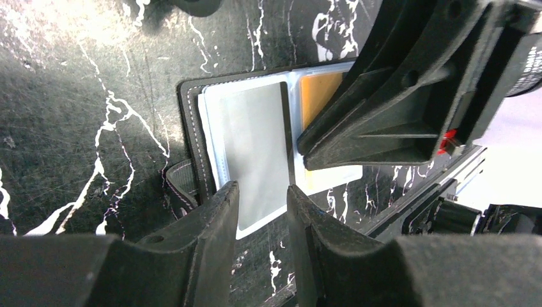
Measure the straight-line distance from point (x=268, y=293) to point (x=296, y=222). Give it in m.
That's roughly 0.145 meters.
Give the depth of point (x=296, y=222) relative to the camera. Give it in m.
Point (x=296, y=222) sits about 0.110 meters away.
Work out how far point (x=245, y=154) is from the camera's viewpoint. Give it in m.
Point (x=245, y=154) sits about 0.165 meters away.
